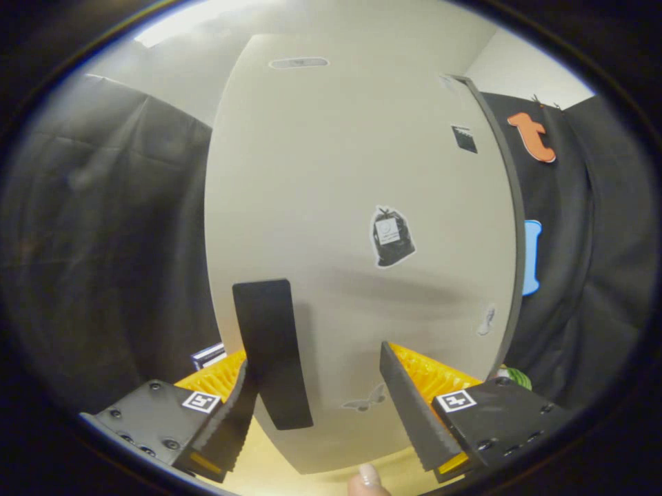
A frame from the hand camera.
**Question:** Need the closer of point x=194, y=153 and point x=174, y=157 to the camera.
**Answer:** point x=174, y=157

**Question:** Determine the distance from point x=177, y=171 to point x=189, y=364.
**Answer:** roughly 90.5 cm

**Question:** What's the range from the camera to point x=515, y=340?
**Answer:** roughly 60.9 cm

